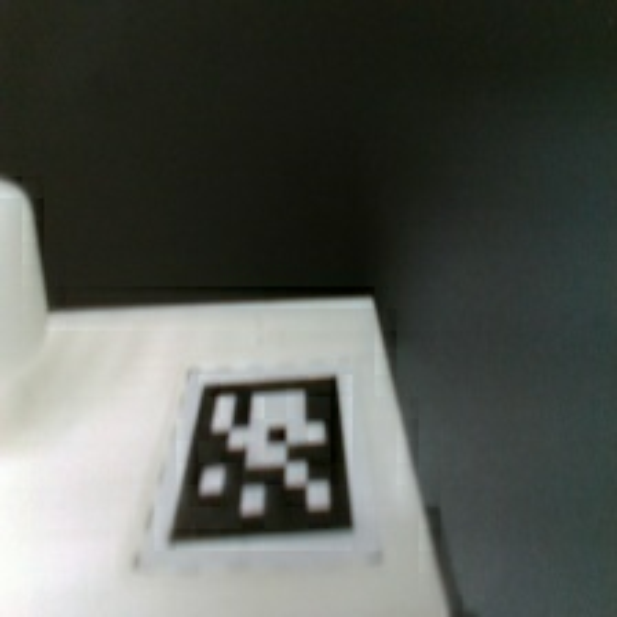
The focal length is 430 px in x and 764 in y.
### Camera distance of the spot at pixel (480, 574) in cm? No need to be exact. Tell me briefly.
The spot at pixel (480, 574) is at a depth of 12cm.

